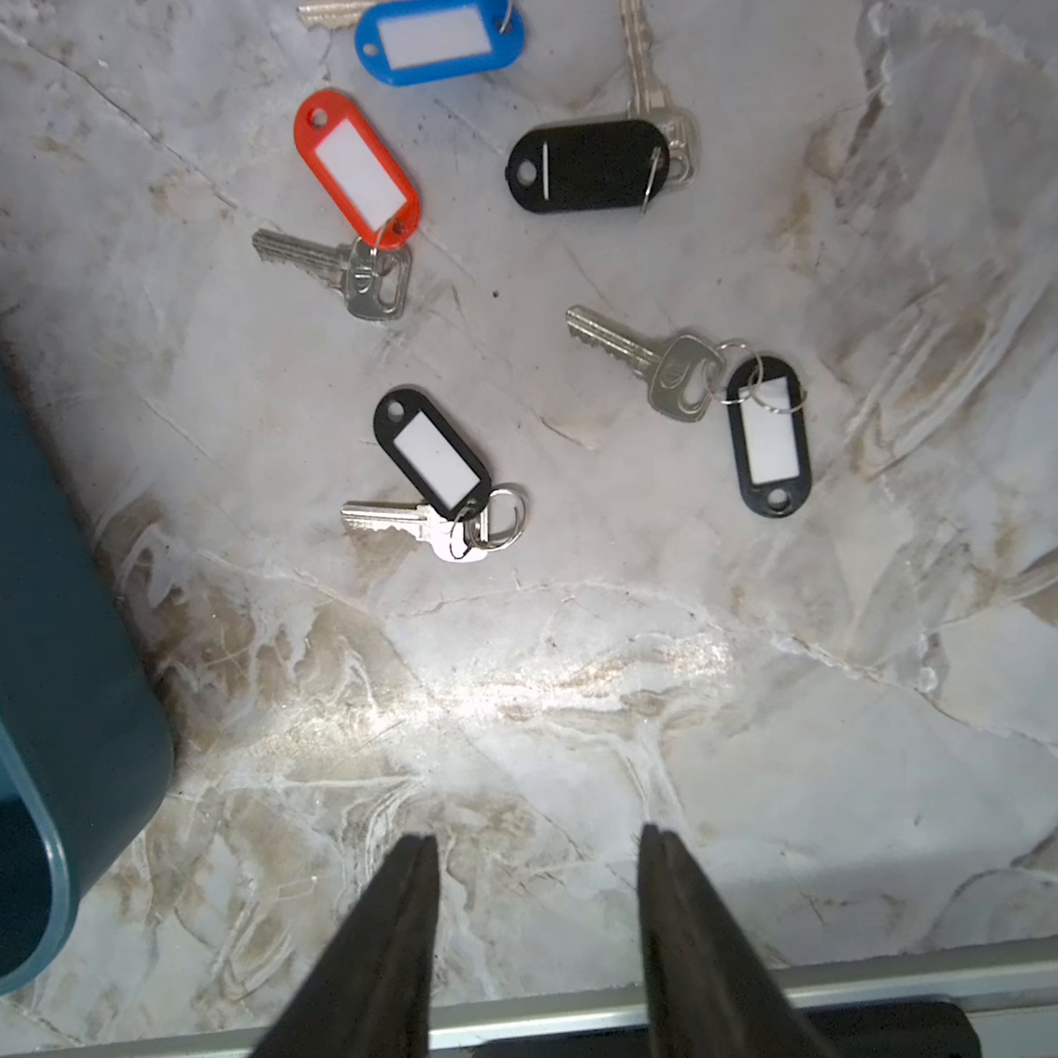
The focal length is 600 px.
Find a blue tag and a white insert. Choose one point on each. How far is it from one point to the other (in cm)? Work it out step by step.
Blue tag: at (420, 41), depth ≈ 16.8 cm
White insert: at (368, 185), depth ≈ 18.6 cm
Gap in the image plane ≈ 3.5 cm
Depth gap = 18.6 − 16.8 = 1.8 cm
Straight-line distance = √(gap in the image plane² + depth gap²) = √(3.5² + 1.8²) = 3.9 cm
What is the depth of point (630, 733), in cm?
21.8
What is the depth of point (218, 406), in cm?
20.8
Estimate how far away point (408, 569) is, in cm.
21.3
